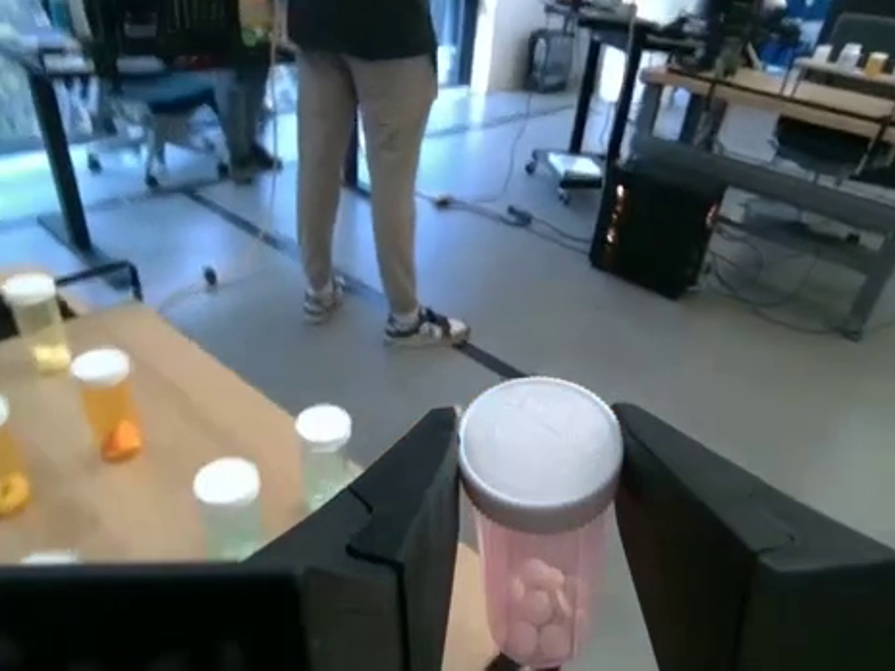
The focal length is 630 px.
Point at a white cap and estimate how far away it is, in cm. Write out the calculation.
Pixel: (325, 423)
Endpoints: (296, 429), (350, 429)
Size in the image = 350 - 296 = 54 px
Actual size: about 2.6 cm
Distance = focal length * actual size / size in the image = 630 * 2.6 / 54 = 30.3 cm
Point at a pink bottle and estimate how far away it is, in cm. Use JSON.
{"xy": [539, 429], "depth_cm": 9.5}
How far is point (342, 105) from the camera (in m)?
1.851
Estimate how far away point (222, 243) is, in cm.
268.6
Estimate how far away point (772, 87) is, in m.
2.640
